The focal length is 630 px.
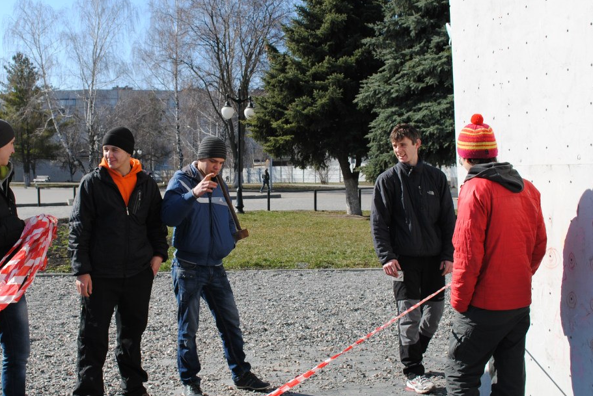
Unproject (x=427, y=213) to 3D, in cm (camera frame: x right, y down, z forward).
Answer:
(93, 11, 456)

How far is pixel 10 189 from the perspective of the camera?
154 inches

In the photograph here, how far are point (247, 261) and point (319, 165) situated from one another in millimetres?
13386

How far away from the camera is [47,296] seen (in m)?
7.67

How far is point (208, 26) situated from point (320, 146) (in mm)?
15328

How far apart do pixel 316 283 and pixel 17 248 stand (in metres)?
5.57

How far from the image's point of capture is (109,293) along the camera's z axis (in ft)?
13.3

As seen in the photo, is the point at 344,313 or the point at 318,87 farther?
the point at 318,87

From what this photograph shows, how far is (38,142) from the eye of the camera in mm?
53798

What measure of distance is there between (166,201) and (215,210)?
1.26 feet

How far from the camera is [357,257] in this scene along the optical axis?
427 inches

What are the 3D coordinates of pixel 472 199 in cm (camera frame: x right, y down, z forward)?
(85, 1, 313)

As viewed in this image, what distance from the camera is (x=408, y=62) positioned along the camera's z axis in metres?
17.7

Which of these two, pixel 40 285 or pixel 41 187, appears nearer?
pixel 40 285

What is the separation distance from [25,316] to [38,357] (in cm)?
180

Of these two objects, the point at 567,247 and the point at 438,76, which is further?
the point at 438,76

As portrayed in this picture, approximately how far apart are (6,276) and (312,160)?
1969 cm

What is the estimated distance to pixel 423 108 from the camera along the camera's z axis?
17.6 metres

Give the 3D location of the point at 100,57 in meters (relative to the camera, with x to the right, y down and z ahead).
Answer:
(-11.57, -8.31, 36.17)

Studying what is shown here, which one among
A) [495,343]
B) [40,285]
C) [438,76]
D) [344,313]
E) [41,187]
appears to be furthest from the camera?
[41,187]

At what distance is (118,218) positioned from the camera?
404 centimetres

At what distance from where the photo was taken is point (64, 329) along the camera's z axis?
20.2 feet

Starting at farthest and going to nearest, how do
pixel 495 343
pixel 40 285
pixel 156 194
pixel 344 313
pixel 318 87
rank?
pixel 318 87 > pixel 40 285 > pixel 344 313 > pixel 156 194 > pixel 495 343
